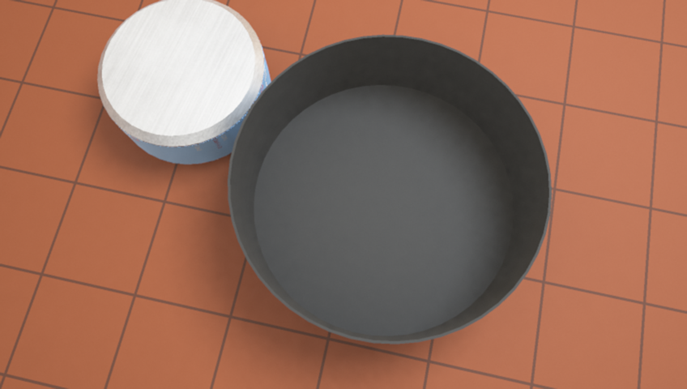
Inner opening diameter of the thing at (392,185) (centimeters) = 14.2
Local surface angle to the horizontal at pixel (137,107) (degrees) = 0
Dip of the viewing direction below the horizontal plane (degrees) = 74
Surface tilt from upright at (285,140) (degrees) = 90
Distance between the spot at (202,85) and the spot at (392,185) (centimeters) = 10.9
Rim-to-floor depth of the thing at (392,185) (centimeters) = 4.3
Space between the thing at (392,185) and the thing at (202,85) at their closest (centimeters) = 0.8
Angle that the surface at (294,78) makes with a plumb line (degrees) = 4
